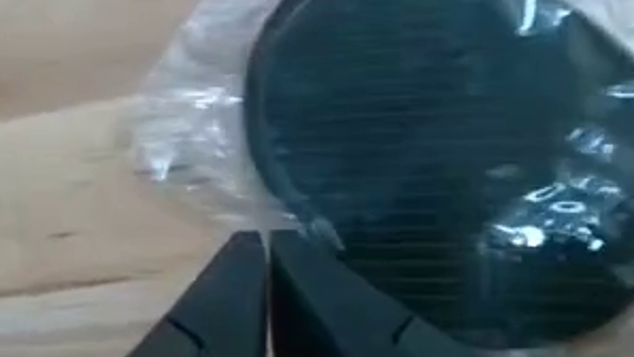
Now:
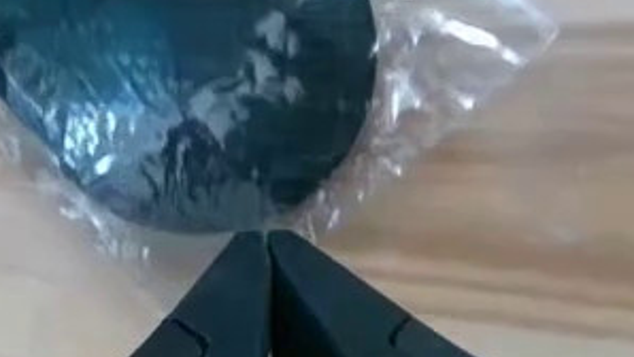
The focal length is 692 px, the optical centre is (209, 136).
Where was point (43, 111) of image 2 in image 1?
out of view
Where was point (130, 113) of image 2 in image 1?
out of view
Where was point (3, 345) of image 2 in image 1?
out of view
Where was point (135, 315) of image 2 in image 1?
out of view
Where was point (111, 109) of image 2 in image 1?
out of view
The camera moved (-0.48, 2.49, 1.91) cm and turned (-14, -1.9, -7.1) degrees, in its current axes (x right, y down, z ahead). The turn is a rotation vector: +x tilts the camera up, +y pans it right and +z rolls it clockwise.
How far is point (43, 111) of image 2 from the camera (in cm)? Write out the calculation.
Match in image 1: out of view, so can't triangulate
Estimated depth ≈ 15.1 cm
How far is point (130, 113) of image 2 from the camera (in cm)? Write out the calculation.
Match in image 1: out of view, so can't triangulate
Estimated depth ≈ 14.4 cm
